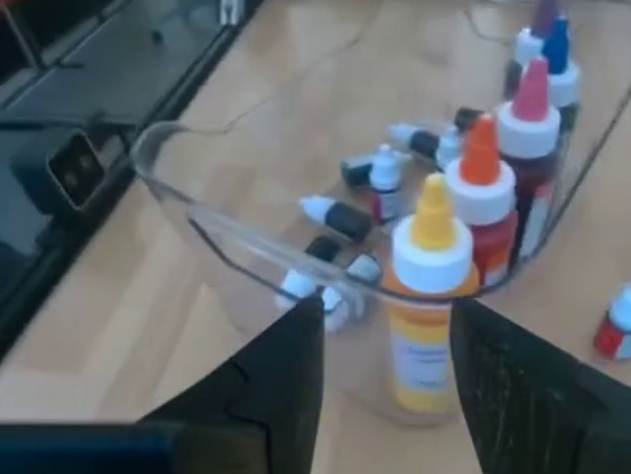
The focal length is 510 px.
What depth does the camera see the yellow-capped bottle @ [423, 351] at? No need to be exact.
7 inches
Work out how far pixel [45, 304] is from the camera's viewpoint. No need to be exact.
12 inches
Work out how far the yellow-capped bottle @ [423, 351] is from pixel [45, 304]. No need to be exact.
9 inches
Which lies at a shorter distance from the camera: pixel [106, 404] or pixel [404, 276]?
pixel [404, 276]
Can you tell how far pixel [405, 418] is from the camera? No need to be exact.
9 inches
